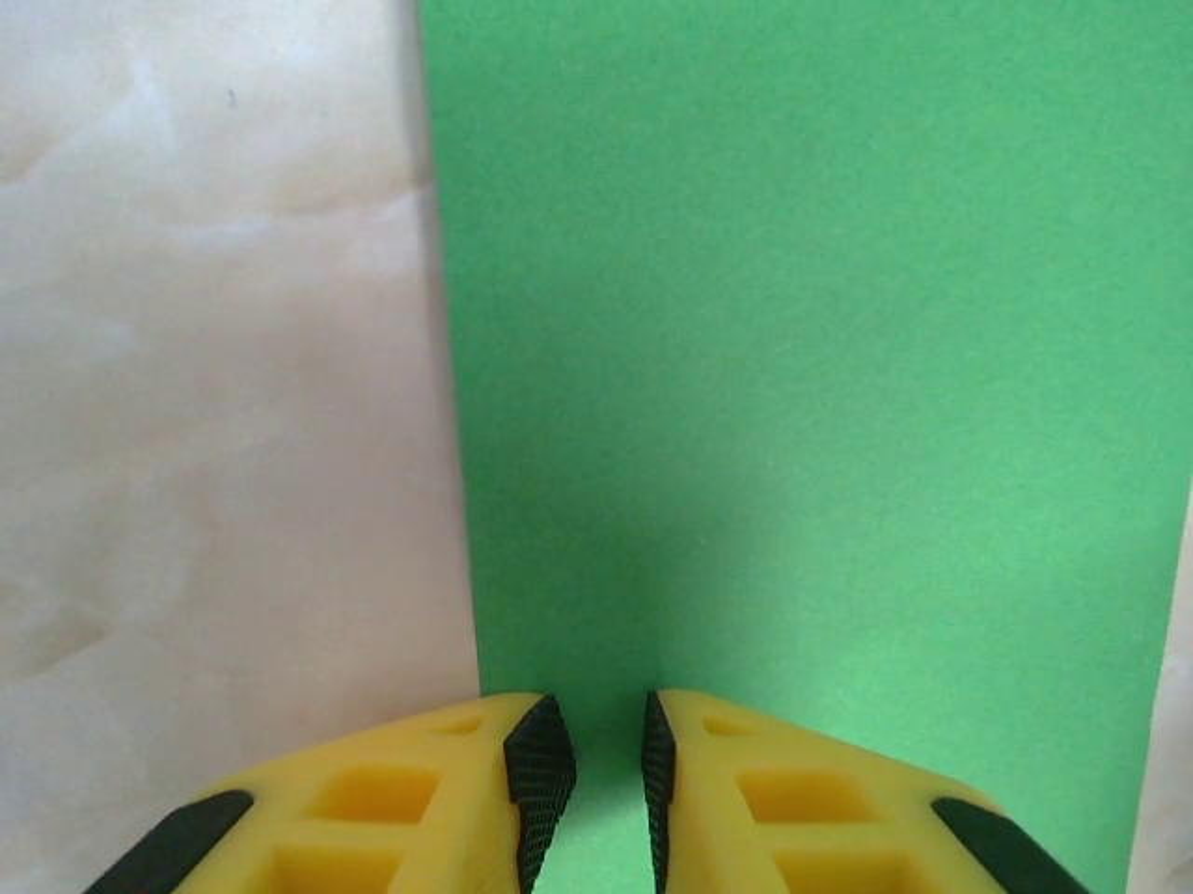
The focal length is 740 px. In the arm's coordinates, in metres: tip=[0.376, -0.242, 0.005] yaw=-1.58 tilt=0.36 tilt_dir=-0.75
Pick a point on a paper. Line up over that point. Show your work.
Paper: pixel (233, 568)
Spot straight below the gripper: (590, 720)
Gap right in the picture ≈ -0.038 m
Gap up in the picture ≈ 0.026 m
Picture right, in the arm's axes = (cos(yaw), sin(yaw)) = (cos(-1.58), sin(-1.58)) = (-0.009, -1.000)
Picture up, in the arm's axes = (-sin(yaw), cos(yaw)) = (1.000, -0.009)
Move = gap right × picture right + gap up × picture up = -0.038 × (-0.009, -1.000) + 0.026 × (1.000, -0.009) = (0.026, 0.038) m
Goal = tip + move = (0.376, -0.242) + (0.026, 0.038) = (0.402, -0.204) m
Distance to move = √(0.026² + 0.038²) = 0.046 m
Lined up already (within 0.02 m)? 0.046 ≥ 0.02, so no
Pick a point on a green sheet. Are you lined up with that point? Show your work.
Green sheet: pixel (817, 280)
Spot straight below the gripper: (590, 720)
Gap right in the picture ≈ 0.023 m
Gap up in the picture ≈ 0.054 m
Picture right, in the arm's axes = (cos(yaw), sin(yaw)) = (cos(-1.58), sin(-1.58)) = (-0.009, -1.000)
Picture up, in the arm's axes = (-sin(yaw), cos(yaw)) = (1.000, -0.009)
Move = gap right × picture right + gap up × picture up = 0.023 × (-0.009, -1.000) + 0.054 × (1.000, -0.009) = (0.054, -0.023) m
Goal = tip + move = (0.376, -0.242) + (0.054, -0.023) = (0.430, -0.265) m
Distance to move = √(0.054² + (-0.023)²) = 0.059 m
Lined up (within 0.02 m)? 0.059 ≥ 0.02, so no
